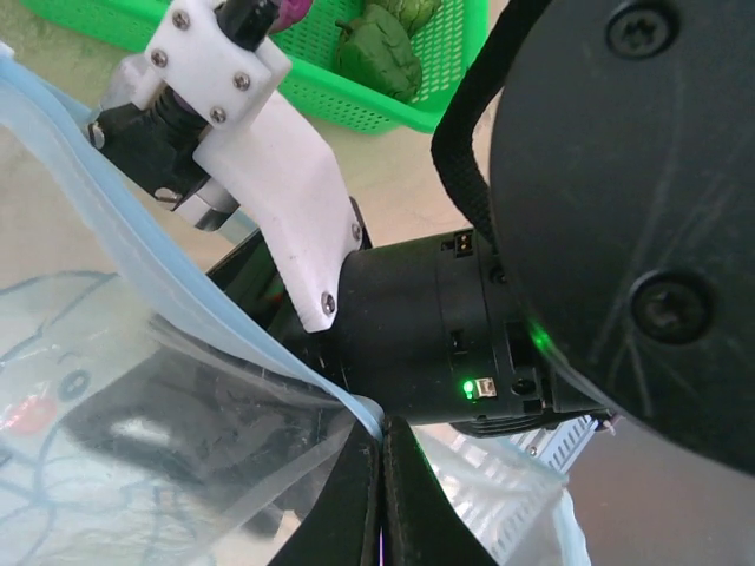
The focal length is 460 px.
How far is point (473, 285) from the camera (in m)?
0.116
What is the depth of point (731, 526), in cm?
63.5
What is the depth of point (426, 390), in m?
0.122
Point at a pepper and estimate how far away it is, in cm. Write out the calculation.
Position in the image: (375, 58)
Edge pixels: (341, 32), (420, 66)
Span in pixels = √((420 - 341)² + (66 - 32)²) = 86 px
Real span ≈ 7.5 cm
Depth = focal length · real span / span in pixels = 460 · 7.5 / 86 = 40.1 cm
